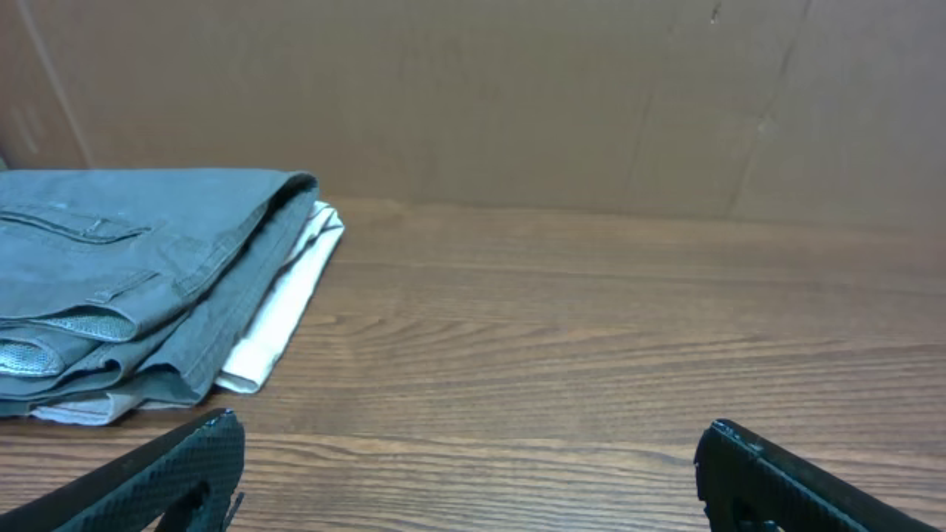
The left-right offset of the grey trousers at (133,281) with respect to the end effector is 206 mm left.
The along-axis distance from the fingertips to the grey trousers at (133,281) works out to 183 mm.
